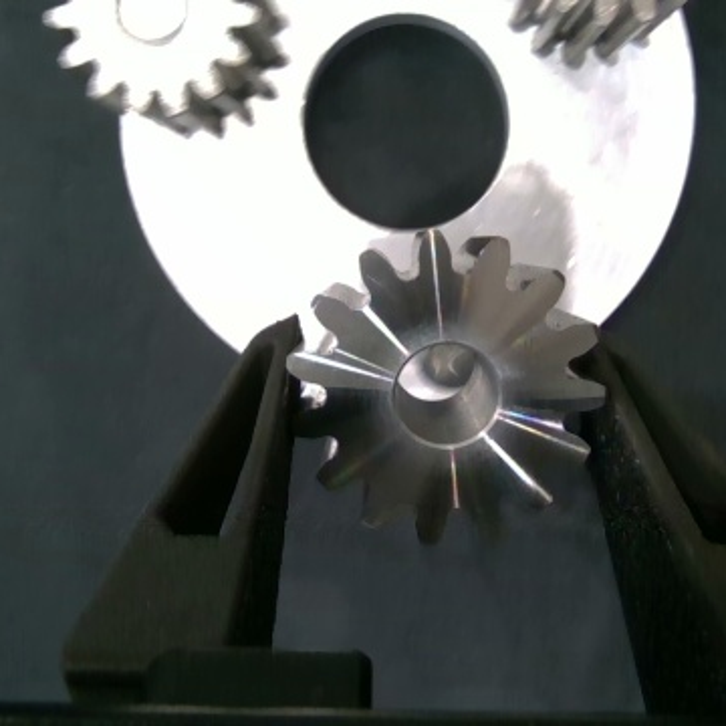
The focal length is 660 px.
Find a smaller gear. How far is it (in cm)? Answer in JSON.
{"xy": [176, 53], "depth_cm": 13.2}
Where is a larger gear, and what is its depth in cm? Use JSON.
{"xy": [468, 412], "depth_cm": 10.0}
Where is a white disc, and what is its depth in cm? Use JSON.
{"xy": [253, 234], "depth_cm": 16.7}
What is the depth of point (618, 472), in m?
0.096
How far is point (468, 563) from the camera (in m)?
0.186
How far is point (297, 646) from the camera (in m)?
0.190
